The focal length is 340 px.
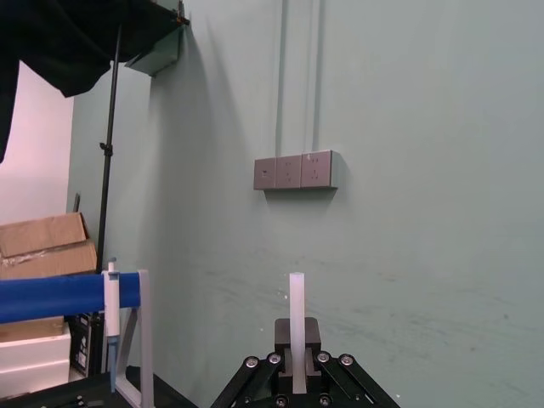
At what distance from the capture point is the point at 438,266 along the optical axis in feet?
2.089

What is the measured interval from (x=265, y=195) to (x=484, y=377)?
0.646m

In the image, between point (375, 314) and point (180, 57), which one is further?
point (180, 57)

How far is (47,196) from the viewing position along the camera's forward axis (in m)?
2.240

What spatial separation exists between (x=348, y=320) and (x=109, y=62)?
3.653ft

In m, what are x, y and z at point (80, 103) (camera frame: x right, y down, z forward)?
(-1.319, -0.719, 2.244)

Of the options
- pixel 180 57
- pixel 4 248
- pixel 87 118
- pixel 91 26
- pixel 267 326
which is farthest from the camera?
pixel 87 118

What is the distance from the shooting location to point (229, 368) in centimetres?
103.4

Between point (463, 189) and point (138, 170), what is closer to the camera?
point (463, 189)

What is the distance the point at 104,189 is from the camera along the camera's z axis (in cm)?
111.3

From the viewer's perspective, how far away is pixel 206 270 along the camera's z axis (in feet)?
3.742

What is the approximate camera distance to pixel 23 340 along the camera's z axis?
145.9 cm

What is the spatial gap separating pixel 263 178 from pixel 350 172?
257mm

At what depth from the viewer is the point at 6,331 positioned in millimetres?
1440

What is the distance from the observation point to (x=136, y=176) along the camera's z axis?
1564mm

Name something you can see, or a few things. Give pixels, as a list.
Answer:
- stirring rod (297,319)

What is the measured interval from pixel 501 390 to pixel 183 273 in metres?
1.001

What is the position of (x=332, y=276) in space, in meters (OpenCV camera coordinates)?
(0.137, 0.160, 0.797)
